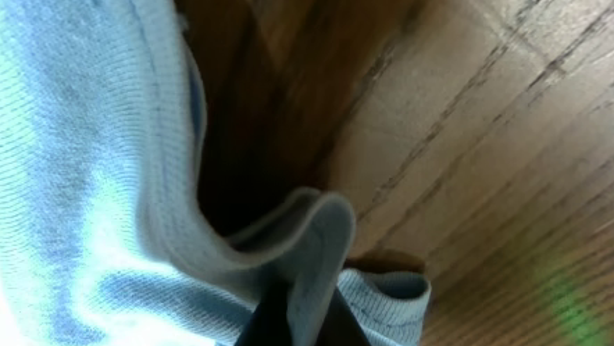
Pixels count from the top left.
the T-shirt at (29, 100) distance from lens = 6.4 centimetres.
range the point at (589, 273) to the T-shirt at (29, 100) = 10.3 centimetres.
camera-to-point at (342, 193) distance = 7.9 centimetres.
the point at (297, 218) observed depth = 7.9 centimetres.
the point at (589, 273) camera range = 9.0 centimetres.
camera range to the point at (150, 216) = 7.7 centimetres.
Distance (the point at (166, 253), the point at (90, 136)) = 2.5 centimetres.
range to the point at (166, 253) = 8.1 centimetres.
